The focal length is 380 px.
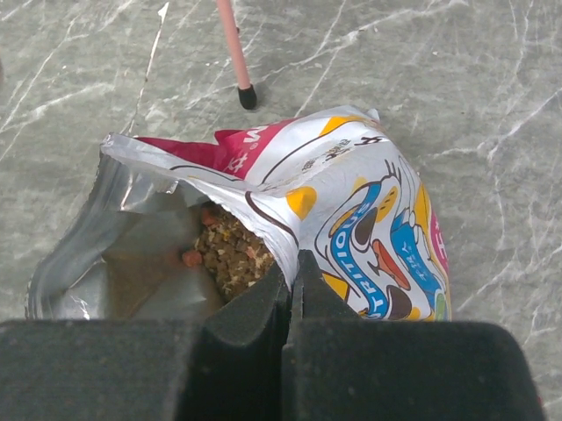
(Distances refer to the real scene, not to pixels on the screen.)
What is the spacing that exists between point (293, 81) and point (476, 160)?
23.3 centimetres

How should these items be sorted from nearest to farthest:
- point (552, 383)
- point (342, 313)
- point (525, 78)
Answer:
point (342, 313)
point (552, 383)
point (525, 78)

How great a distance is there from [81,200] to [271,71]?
266mm

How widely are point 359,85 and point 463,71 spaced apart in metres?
0.13

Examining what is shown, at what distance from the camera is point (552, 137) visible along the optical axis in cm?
41.8

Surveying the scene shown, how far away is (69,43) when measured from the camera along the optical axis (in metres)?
0.48

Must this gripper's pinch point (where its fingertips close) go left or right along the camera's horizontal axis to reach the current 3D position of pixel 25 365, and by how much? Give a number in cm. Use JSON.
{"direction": "left", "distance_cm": 2.8}

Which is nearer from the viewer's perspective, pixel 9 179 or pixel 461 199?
pixel 461 199

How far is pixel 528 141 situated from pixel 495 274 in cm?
16.1

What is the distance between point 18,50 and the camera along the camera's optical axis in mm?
485

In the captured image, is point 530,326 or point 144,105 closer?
point 530,326

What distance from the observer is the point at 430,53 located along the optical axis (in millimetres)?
443

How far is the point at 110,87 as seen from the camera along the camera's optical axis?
0.47m

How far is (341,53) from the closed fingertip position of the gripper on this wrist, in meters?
0.37

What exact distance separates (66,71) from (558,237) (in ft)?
1.99

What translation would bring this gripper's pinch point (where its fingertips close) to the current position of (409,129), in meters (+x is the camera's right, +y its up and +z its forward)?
(0.144, 0.113, 0.283)

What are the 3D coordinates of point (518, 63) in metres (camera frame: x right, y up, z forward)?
(0.286, 0.177, 0.433)

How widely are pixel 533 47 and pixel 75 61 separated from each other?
1.823 ft

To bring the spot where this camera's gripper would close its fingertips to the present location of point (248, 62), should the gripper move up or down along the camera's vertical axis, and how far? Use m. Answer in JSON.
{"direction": "up", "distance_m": 0.195}

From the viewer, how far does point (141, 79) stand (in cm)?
46.7

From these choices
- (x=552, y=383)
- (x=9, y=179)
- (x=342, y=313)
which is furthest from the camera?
(x=9, y=179)

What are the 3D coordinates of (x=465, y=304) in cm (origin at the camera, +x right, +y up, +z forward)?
(20.3, -10.4, 40.1)

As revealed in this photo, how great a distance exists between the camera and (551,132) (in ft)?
1.37

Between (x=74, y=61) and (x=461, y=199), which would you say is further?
(x=74, y=61)

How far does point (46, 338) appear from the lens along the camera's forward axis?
34mm

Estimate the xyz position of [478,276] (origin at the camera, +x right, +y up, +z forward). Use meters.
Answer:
(0.218, -0.073, 0.404)

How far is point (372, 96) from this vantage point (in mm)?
441
